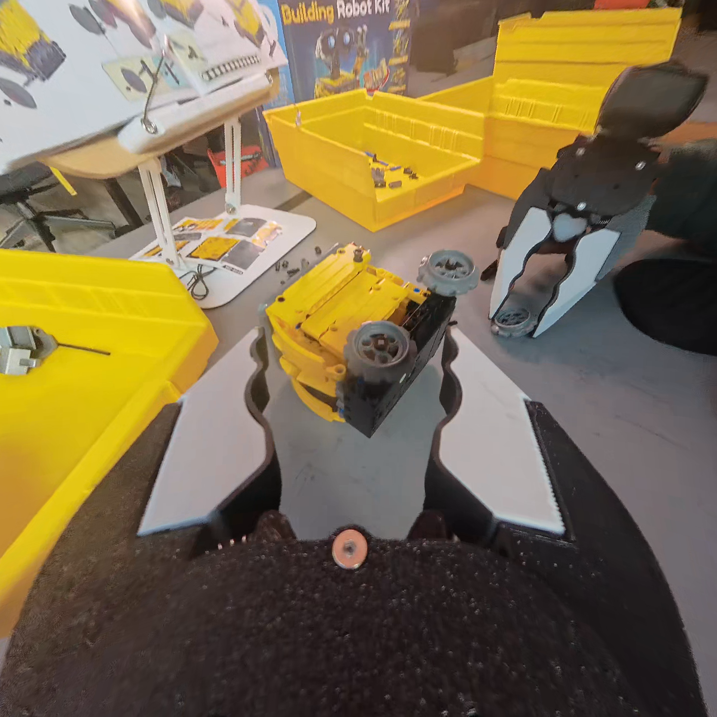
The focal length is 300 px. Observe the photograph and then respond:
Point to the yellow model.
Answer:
(349, 329)

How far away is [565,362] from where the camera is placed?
0.271 m

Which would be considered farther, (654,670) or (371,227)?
(371,227)

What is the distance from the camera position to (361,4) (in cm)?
50.3

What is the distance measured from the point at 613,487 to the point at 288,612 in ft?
0.812

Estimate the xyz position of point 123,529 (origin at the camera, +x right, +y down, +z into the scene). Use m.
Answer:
(-0.046, 0.033, 0.058)

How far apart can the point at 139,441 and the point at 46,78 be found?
26.6 centimetres

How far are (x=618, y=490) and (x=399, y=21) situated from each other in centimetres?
78.3

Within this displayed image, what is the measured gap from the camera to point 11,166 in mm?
178

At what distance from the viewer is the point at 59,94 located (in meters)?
0.193

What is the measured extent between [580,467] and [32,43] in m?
0.352

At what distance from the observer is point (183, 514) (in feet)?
0.200

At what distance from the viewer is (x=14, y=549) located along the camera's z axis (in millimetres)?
149

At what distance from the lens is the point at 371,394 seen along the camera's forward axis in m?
0.172

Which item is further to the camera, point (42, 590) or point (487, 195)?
point (487, 195)

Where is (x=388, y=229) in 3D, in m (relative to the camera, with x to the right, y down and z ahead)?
(0.043, -0.186, 0.435)

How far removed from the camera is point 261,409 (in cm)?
10.6

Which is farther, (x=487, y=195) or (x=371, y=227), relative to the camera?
(x=487, y=195)
